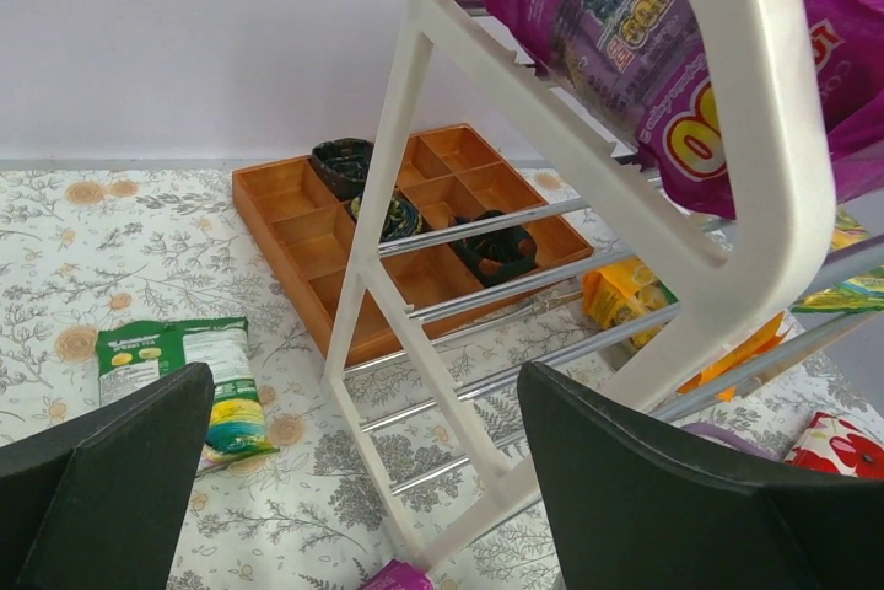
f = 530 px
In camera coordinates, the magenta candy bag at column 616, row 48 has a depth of 0.165 m.
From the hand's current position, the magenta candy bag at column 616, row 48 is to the right.
